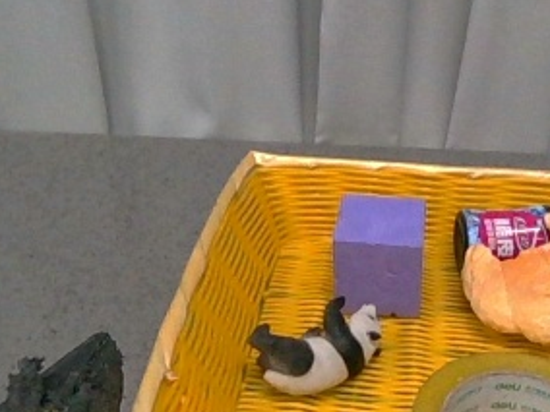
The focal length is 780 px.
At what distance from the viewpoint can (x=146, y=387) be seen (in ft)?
1.230

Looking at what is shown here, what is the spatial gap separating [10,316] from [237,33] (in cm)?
31.1

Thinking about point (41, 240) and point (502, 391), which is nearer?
point (502, 391)

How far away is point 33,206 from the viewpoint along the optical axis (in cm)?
65.5

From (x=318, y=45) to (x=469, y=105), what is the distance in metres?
0.148

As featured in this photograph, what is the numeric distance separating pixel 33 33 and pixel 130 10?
8.9 centimetres

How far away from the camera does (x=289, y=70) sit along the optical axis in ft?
2.317

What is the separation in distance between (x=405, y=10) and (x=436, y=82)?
2.92 inches

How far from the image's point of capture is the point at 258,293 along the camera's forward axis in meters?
0.526

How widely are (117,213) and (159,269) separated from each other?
0.293 ft

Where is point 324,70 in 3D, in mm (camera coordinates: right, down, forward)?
(45, -120, 691)

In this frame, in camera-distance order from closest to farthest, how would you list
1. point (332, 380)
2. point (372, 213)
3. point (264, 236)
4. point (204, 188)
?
point (332, 380), point (372, 213), point (264, 236), point (204, 188)

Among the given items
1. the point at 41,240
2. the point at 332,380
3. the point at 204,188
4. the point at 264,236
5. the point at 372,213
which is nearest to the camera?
the point at 332,380

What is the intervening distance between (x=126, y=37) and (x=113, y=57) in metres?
0.025

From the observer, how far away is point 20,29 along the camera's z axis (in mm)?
717

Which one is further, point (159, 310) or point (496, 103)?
point (496, 103)

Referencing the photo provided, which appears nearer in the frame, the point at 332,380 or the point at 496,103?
the point at 332,380

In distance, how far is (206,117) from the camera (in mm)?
751

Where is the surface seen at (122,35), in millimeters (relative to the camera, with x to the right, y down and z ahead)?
(-136, -154, 724)

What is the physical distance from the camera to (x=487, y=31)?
65.2cm

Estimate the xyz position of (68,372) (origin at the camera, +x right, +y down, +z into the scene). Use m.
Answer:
(-0.023, 0.019, 0.090)

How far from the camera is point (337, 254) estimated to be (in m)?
0.485

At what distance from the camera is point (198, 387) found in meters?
0.412
